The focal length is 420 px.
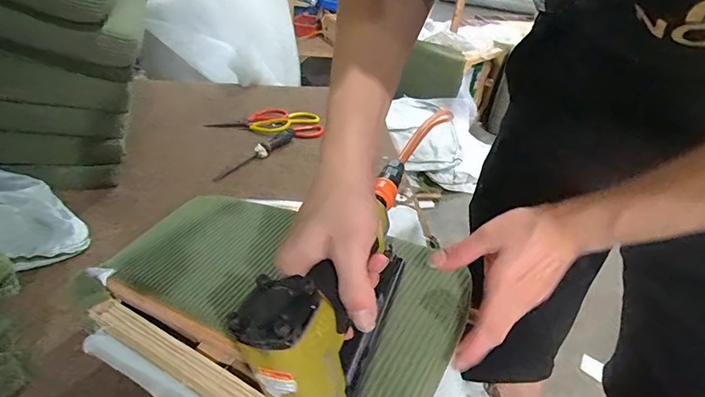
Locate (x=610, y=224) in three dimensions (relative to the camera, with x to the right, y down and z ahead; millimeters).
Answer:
(198, 20, 324)

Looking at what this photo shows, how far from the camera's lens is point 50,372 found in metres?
0.488

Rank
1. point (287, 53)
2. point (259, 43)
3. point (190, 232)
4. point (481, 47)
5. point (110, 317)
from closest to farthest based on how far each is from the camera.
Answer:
point (110, 317) < point (190, 232) < point (259, 43) < point (287, 53) < point (481, 47)

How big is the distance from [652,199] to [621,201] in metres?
0.021

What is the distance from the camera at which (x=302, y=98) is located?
1.157 metres

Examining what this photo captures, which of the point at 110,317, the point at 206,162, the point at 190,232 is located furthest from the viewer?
the point at 206,162

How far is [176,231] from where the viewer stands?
509mm

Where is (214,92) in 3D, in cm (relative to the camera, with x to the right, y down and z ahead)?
(-33.7, -25.9, 103.4)

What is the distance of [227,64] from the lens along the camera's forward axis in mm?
1169

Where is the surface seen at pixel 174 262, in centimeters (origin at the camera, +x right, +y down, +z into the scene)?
(-19.6, 7.0, 46.5)

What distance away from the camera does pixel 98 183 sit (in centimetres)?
75.7

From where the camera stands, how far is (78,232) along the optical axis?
0.637 m

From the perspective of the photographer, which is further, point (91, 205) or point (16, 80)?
point (91, 205)

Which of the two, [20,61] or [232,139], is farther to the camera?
[232,139]

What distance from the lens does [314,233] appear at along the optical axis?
294 millimetres

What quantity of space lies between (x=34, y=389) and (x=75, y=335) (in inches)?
3.11

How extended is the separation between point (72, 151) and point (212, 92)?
15.04 inches

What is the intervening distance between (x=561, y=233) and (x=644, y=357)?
0.971 ft

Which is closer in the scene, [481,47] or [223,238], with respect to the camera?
[223,238]

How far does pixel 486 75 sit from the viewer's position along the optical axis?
1891 mm

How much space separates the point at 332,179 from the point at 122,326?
0.945 ft

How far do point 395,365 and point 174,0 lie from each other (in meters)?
1.102

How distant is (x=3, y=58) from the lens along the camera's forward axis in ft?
1.857
